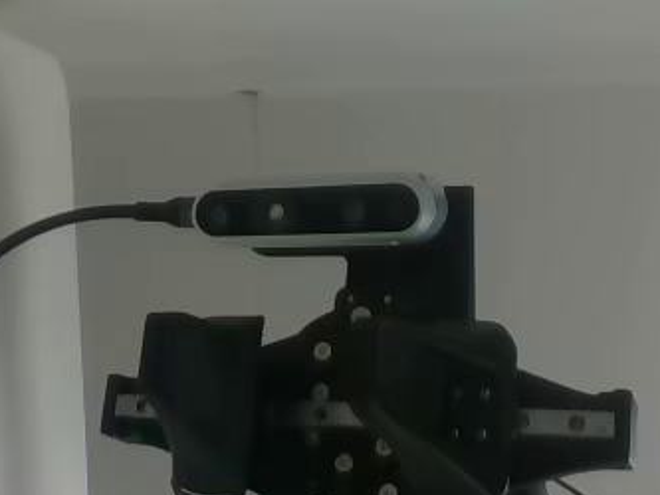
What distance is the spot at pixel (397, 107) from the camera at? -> It's roughly 80.2cm from the lens.
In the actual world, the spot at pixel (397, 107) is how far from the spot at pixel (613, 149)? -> ~14.6cm
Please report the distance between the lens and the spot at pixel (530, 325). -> I'd say 81.7cm.
